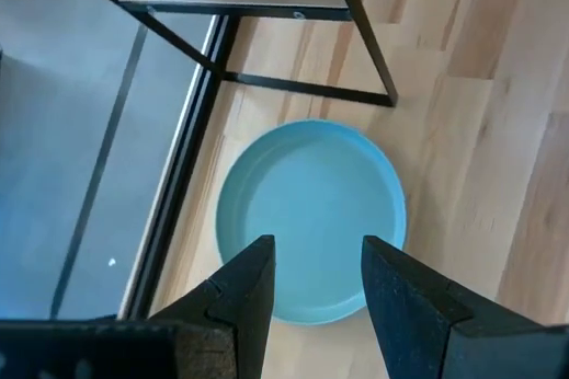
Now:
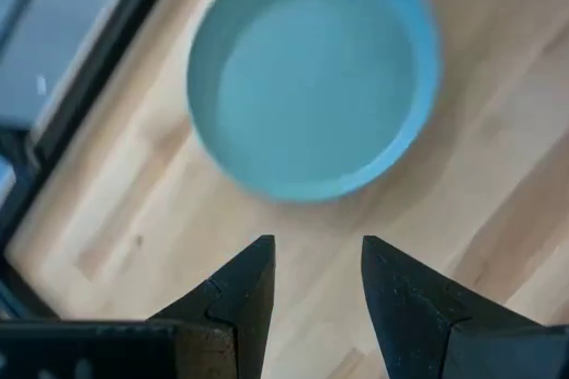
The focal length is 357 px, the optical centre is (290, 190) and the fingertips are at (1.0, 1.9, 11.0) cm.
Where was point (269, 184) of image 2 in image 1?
[296, 308]
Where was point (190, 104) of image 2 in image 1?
[219, 249]
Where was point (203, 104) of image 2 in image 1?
[234, 250]
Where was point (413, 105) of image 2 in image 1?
[395, 228]
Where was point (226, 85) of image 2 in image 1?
[248, 229]
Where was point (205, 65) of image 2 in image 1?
[230, 216]
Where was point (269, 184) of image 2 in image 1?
[296, 308]
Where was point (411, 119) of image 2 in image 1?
[396, 238]
